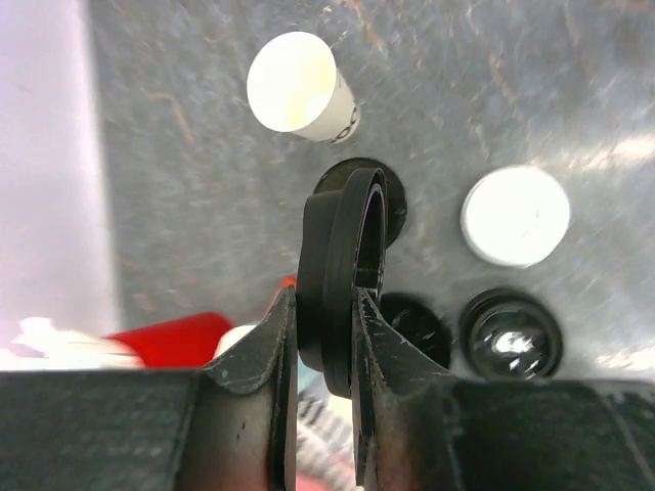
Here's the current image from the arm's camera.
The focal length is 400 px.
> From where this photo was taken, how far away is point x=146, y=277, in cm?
~56.5 cm
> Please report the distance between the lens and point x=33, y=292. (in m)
~0.516 m
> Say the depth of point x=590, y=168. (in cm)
~36.6 cm
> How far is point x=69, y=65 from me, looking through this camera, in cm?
~60.4 cm
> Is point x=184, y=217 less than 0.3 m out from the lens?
no
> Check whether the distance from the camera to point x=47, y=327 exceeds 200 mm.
yes
